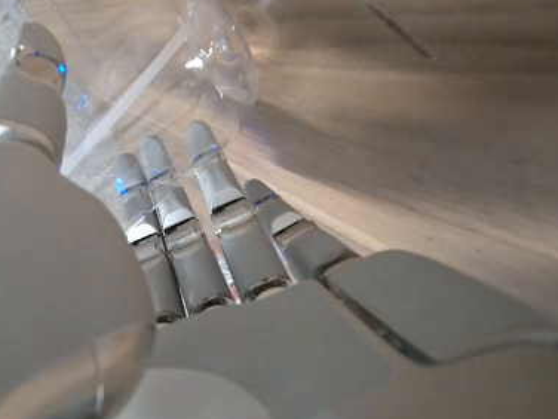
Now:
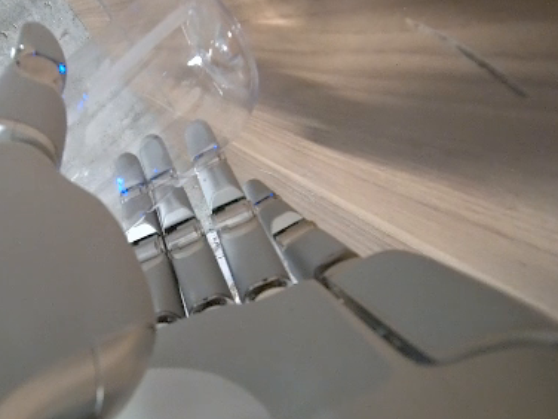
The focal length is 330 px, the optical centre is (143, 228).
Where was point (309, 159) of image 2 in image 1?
[244, 145]
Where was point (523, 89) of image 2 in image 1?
[425, 48]
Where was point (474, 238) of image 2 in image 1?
[388, 214]
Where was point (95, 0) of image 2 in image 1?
out of view
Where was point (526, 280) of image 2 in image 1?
[431, 252]
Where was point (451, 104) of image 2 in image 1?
[365, 71]
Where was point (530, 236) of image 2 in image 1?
[434, 207]
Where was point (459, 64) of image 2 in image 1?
[371, 25]
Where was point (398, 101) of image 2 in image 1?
[318, 72]
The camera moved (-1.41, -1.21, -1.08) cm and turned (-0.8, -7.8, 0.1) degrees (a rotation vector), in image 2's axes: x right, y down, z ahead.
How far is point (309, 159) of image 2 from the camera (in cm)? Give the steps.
In image 1: (244, 145)
Lens distortion: small, but non-square pixels can throw off triangulation
Depth by eye ~ 22.1 cm
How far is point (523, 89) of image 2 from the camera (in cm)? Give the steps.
In image 1: (425, 48)
Lens distortion: small, but non-square pixels can throw off triangulation
Depth by eye ~ 8.9 cm
